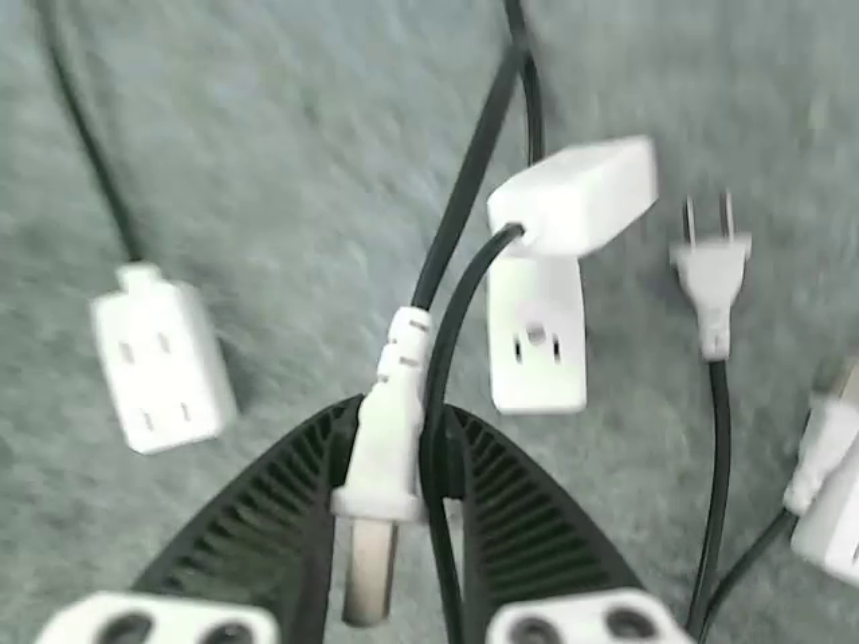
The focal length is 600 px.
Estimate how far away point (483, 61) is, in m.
0.206
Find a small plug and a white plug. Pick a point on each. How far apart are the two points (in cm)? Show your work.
Small plug: at (712, 264), depth ~ 20.2 cm
White plug: at (159, 352), depth ~ 18.6 cm
Difference in the image plane ~ 17.8 cm
Depth difference = 20.2 - 18.6 = 1.6 cm
Straight-line distance = sqrt(difference in the image plane**2 + depth difference**2) = sqrt(17.8**2 + 1.6**2) = 17.9 cm
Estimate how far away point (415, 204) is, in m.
0.207
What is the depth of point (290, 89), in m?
0.204
